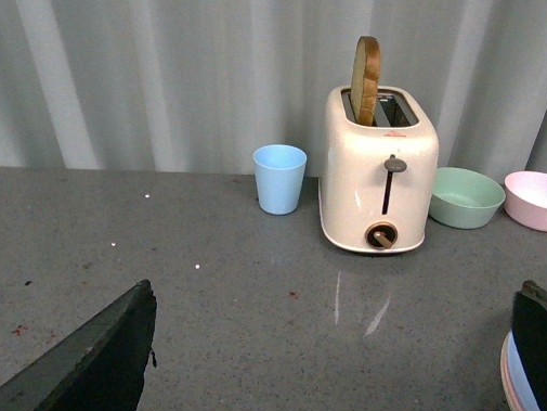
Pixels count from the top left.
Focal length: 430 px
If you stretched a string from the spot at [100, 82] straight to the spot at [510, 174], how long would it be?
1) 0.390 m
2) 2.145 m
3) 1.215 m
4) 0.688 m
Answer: 4
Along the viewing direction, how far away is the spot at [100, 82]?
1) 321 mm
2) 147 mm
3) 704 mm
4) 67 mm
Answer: 3
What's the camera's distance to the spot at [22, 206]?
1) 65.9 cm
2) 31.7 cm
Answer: 1
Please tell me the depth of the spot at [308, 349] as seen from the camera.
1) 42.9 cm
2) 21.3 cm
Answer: 1
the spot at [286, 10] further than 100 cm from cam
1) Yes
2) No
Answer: 2
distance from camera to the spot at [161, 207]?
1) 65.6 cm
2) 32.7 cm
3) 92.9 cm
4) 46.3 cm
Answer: 1
